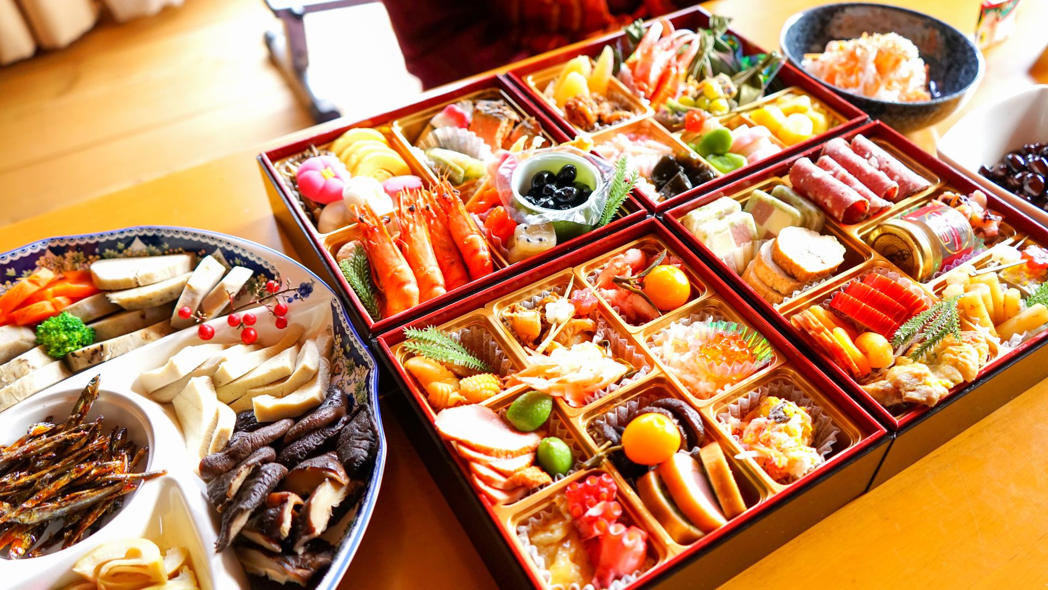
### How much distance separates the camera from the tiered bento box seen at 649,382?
51.4 centimetres

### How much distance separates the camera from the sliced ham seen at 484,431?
48.8 centimetres

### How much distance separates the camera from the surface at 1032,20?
83.8 centimetres

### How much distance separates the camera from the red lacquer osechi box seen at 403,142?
67.5 centimetres

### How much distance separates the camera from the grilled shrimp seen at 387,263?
56.6 centimetres

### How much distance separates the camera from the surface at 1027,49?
81.0 centimetres

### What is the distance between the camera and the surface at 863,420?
48.1 centimetres

